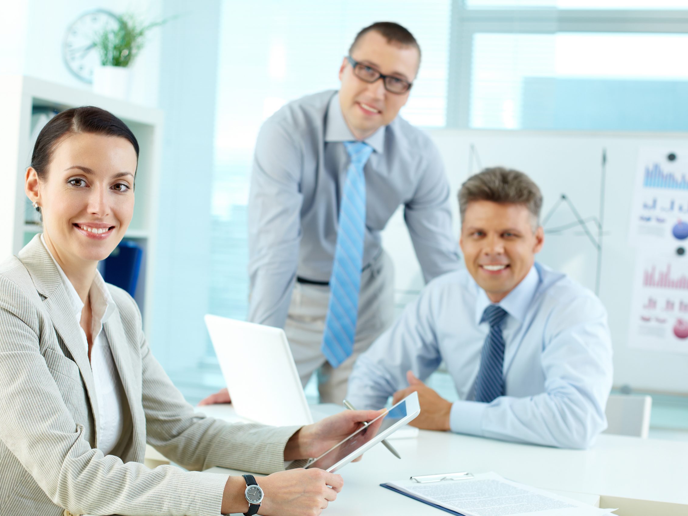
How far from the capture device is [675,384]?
9.29 ft

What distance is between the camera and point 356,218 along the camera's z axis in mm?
2302

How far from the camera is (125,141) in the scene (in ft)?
3.95

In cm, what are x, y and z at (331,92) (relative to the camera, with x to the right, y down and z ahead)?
(-4, -57, 238)

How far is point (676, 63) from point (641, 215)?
1.06 metres

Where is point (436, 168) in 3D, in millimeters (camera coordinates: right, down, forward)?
(331, -320, 2486)

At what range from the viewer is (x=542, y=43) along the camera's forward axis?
3.55 m

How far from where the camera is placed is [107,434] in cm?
124

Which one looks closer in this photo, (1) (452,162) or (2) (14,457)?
(2) (14,457)

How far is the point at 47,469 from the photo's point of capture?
99 cm

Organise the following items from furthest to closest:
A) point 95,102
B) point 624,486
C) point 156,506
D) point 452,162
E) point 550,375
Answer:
point 452,162 > point 95,102 > point 550,375 > point 624,486 > point 156,506

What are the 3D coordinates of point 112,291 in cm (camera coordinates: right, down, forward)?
(-46, 7, 138)

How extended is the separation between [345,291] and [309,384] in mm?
1730

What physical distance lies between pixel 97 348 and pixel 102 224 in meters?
0.24

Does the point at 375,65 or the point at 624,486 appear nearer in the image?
the point at 624,486

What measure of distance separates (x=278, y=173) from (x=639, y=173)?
161 cm

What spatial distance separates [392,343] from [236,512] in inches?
45.2

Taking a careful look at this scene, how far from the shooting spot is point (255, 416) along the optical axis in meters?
1.71

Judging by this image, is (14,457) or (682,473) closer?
(14,457)

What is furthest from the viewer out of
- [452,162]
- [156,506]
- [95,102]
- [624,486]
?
[452,162]

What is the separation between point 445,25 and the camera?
3694 mm

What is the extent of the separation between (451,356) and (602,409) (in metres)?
0.52

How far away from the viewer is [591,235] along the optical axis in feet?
9.66
